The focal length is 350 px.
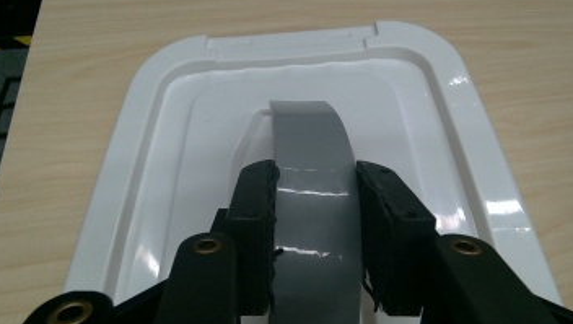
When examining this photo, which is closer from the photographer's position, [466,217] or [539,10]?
[466,217]

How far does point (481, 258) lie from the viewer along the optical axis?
0.222ft

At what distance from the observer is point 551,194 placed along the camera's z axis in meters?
0.196

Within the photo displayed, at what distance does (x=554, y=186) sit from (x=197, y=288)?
0.716 ft

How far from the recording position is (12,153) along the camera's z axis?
0.634 ft

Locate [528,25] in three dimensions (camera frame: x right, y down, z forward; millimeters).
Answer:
(178, -101, 263)

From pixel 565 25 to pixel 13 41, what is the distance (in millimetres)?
1258

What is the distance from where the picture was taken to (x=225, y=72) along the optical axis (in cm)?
21.9

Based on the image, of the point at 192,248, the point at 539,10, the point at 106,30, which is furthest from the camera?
the point at 539,10

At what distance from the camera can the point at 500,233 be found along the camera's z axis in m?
0.174

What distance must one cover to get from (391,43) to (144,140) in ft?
0.542

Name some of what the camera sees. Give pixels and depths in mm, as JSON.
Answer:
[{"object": "lid", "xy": [144, 142], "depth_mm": 192}]

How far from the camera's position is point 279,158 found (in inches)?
4.16

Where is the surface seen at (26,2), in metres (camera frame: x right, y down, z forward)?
(-0.779, -0.479, 1.056)

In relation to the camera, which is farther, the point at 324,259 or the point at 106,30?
the point at 106,30

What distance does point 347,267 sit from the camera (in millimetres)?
89

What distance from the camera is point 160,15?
0.816ft

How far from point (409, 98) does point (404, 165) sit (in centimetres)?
4.8
